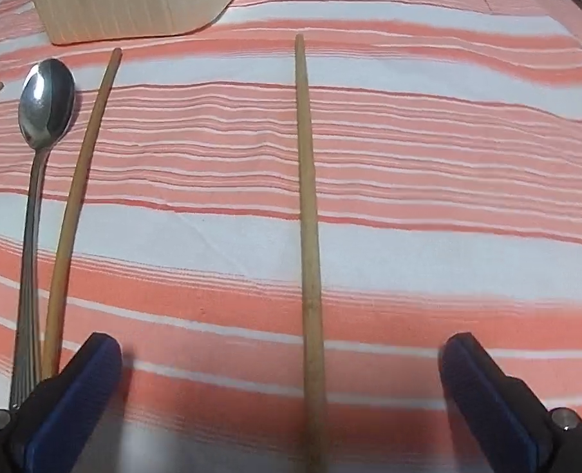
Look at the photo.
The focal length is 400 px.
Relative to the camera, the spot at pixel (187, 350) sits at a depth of 12 cm.
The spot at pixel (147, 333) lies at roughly 12 cm from the camera.
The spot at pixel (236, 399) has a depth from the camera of 11 cm.
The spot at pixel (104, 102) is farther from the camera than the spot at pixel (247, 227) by 5 cm.
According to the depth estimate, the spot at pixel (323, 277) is 13 cm from the camera.
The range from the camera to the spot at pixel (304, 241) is 14 cm.
